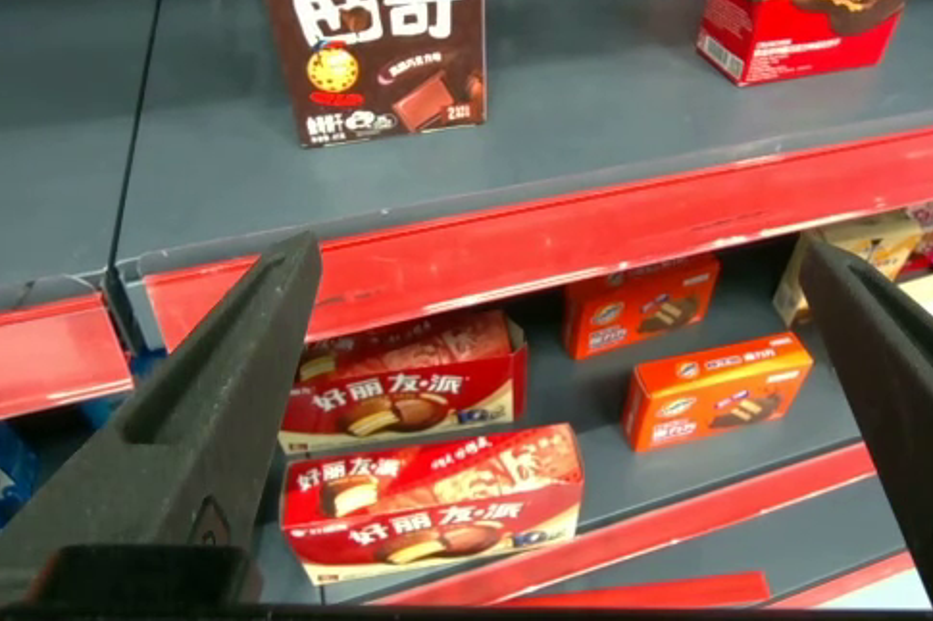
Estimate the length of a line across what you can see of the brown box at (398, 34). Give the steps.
Physical span: about 8.9 cm
Edges: (276, 37), (482, 33)
Span in pixels = sqrt((482 - 276)^2 + (37 - 33)^2) = 206 px
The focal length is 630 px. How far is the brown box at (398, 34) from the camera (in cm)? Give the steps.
Depth = focal length * physical span / span in pixels = 630 * 8.9 / 206 = 27.2 cm
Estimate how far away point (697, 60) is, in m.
0.38
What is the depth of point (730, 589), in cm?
64.2
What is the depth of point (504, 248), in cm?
28.8
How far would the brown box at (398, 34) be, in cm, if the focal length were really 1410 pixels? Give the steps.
Depth = focal length * physical span / span in pixels = 1410 * 8.9 / 206 = 60.9 cm
